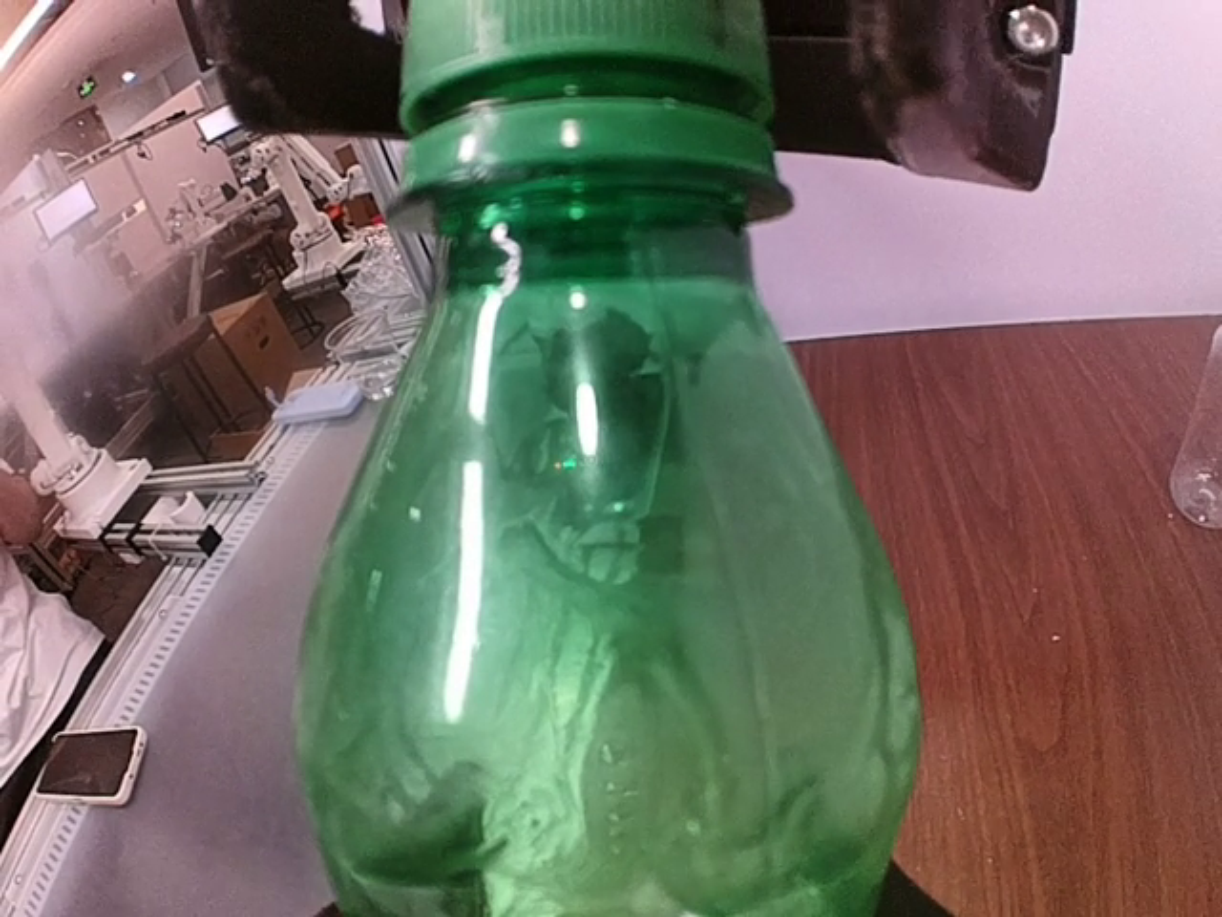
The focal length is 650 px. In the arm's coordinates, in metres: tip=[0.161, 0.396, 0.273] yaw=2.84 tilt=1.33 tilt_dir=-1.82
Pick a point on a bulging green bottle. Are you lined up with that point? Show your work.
Bulging green bottle: at (608, 686)
Where the gripper would land, going straight down: (630, 801)
Offset right in the picture ≈ 0.011 m (measured in the arm's xy plane; from this camera angle, the point appears left of the landing spot)
Offset up in the picture ≈ -0.013 m (measured in the arm's xy plane; from this camera angle, the point appears above the landing spot)
Picture right, in the arm's axes = (cos(yaw), sin(yaw)) = (cos(2.84), sin(2.84)) = (-0.955, 0.297)
Picture up, in the arm's axes = (-sin(yaw), cos(yaw)) = (-0.297, -0.955)
Move = offset right * picture right + offset up * picture up = 0.011 * (-0.955, 0.297) + (-0.013) * (-0.297, -0.955) = (-0.007, 0.016) m
New position = tip + move = (0.161, 0.396) + (-0.007, 0.016) = (0.154, 0.412) m
Distance to move = sqrt((-0.007)^2 + 0.016^2) = 0.017 m
Lined up (within 0.02 m)? 0.017 < 0.02, so yes
